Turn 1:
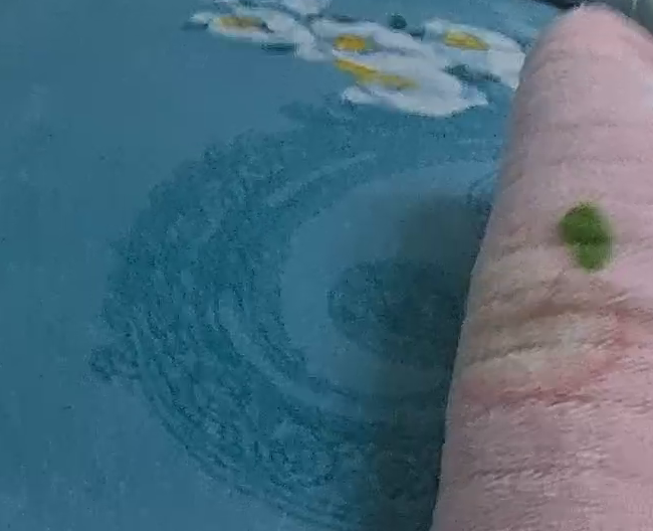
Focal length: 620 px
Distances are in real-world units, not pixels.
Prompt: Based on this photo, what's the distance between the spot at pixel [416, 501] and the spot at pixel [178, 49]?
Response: 26.0 centimetres

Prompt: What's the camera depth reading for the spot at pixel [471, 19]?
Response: 40.9 centimetres

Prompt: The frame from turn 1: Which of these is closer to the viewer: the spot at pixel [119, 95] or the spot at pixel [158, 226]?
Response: The spot at pixel [158, 226]

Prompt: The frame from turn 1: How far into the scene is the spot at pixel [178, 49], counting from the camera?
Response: 30.8 centimetres

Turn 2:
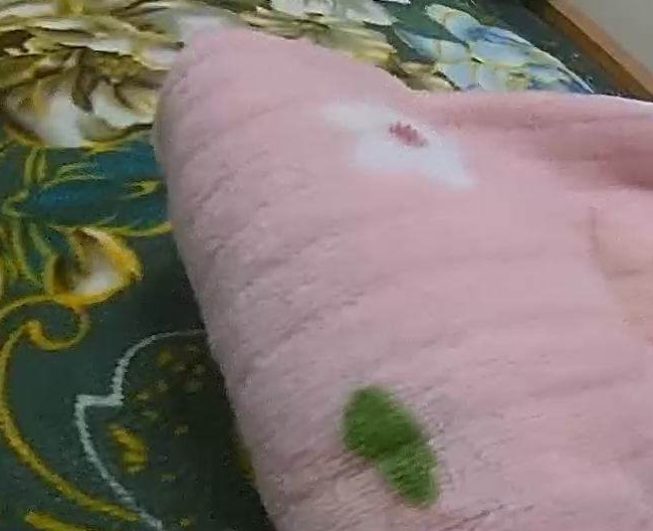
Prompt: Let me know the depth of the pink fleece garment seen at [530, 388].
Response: 9.4 centimetres

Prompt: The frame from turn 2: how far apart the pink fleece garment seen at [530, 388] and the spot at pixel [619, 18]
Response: 195.0 centimetres

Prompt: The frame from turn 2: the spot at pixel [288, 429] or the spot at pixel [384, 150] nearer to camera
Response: The spot at pixel [288, 429]

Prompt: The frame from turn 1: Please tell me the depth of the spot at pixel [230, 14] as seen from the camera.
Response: 34.9 centimetres

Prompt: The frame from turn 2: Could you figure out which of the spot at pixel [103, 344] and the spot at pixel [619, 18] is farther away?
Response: The spot at pixel [619, 18]

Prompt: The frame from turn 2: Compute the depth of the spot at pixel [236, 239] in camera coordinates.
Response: 11.5 centimetres

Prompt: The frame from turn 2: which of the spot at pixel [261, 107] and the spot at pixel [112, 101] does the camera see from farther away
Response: The spot at pixel [112, 101]

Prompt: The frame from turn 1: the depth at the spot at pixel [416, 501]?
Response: 14.8 centimetres

